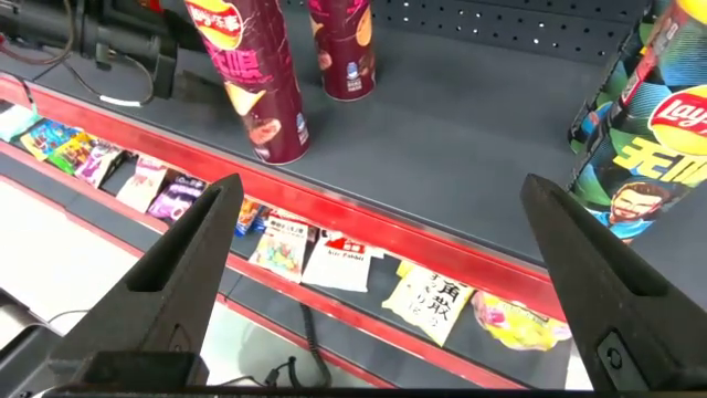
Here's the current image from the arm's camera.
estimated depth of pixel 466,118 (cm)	40.9
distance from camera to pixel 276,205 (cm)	40.5
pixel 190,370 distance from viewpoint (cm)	6.3
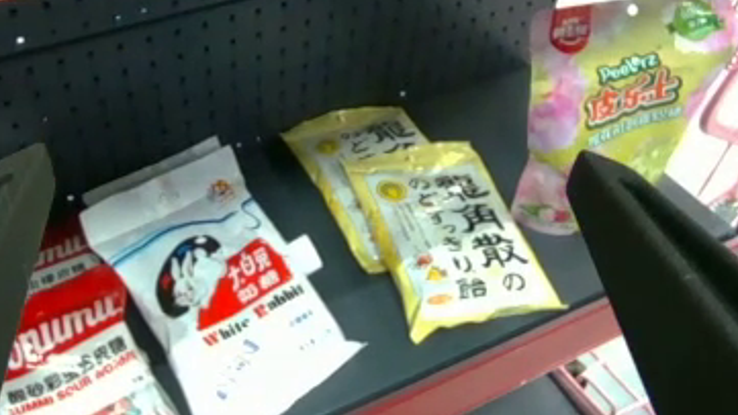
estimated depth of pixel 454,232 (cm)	59.0
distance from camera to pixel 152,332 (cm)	49.9
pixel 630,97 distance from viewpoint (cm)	57.0
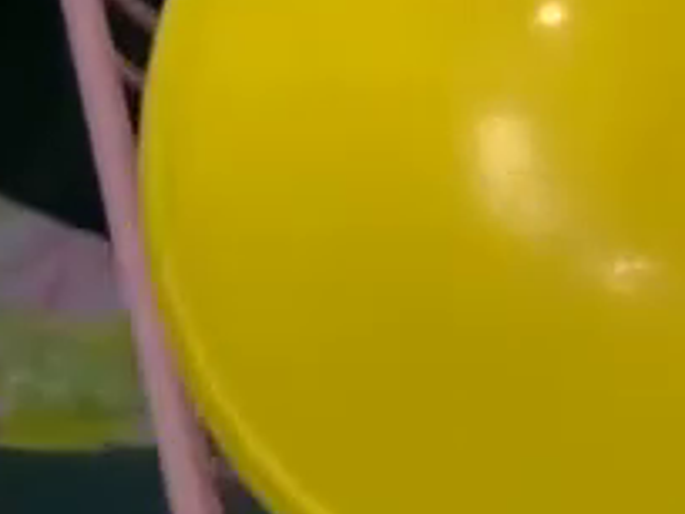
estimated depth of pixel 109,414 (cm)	41.9
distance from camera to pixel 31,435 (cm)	43.4
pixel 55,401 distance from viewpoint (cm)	40.6
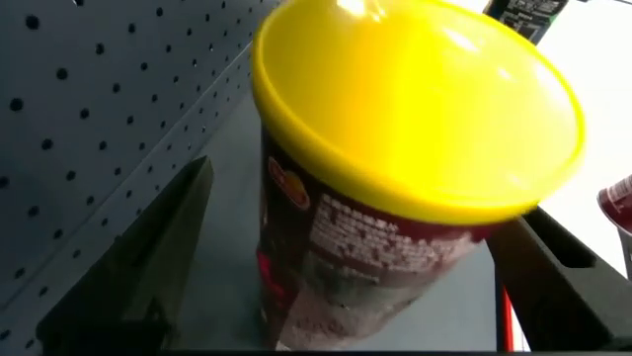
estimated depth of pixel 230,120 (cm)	35.6
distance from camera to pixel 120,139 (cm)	22.1
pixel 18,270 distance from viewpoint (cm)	17.7
